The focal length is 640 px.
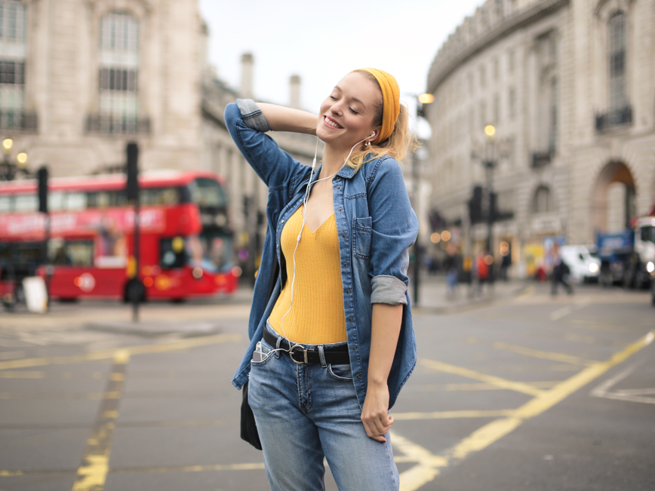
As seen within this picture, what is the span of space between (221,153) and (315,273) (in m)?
43.8

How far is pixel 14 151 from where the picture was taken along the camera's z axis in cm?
3042

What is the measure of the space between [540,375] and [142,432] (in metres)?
4.62

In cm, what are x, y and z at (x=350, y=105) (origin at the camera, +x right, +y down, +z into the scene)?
(7, -42, 192)

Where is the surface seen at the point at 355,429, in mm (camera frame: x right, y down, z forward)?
(79, 528, 1835)

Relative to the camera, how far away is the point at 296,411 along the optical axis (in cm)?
193

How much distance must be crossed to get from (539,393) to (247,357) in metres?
4.98

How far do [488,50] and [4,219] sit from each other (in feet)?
127

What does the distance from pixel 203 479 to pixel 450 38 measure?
6166 centimetres

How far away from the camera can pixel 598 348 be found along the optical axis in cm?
965

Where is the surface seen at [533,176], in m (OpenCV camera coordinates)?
(13.88, -4.67, 43.11)

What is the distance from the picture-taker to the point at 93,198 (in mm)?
20725

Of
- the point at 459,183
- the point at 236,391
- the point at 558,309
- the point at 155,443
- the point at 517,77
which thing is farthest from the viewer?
the point at 459,183

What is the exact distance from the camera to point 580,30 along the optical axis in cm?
3081

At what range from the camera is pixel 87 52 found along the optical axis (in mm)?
31548

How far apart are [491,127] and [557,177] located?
54.2 ft

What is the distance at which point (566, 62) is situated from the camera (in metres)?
37.7

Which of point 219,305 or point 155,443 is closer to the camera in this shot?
point 155,443

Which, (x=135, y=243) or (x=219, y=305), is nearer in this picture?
(x=135, y=243)

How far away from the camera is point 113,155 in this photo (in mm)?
31628

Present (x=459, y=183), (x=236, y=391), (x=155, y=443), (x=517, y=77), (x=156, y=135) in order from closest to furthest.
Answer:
(x=155, y=443)
(x=236, y=391)
(x=156, y=135)
(x=517, y=77)
(x=459, y=183)

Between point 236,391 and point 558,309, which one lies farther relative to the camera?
point 558,309

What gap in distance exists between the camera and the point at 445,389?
260 inches
